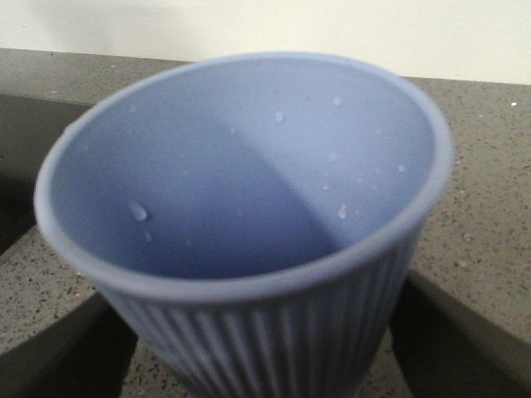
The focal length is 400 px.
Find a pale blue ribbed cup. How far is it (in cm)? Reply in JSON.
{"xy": [242, 199], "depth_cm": 12.6}
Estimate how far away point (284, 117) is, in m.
0.117
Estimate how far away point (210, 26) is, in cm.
36.5
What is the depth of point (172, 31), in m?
0.384
